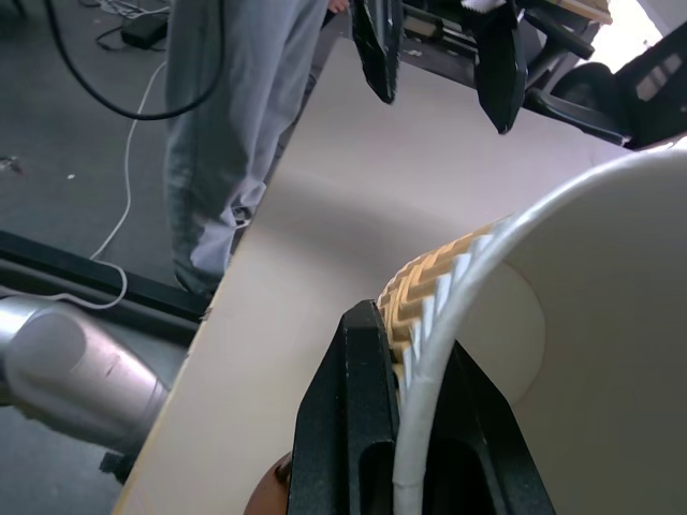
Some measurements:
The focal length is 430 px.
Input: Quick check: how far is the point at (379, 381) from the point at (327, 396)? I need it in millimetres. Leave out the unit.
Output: 8
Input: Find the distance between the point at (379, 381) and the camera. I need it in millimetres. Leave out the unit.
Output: 64
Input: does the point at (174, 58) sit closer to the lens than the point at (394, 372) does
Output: no
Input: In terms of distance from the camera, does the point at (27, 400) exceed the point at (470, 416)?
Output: yes
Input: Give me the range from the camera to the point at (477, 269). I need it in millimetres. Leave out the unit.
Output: 60
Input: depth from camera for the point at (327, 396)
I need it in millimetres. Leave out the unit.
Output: 65
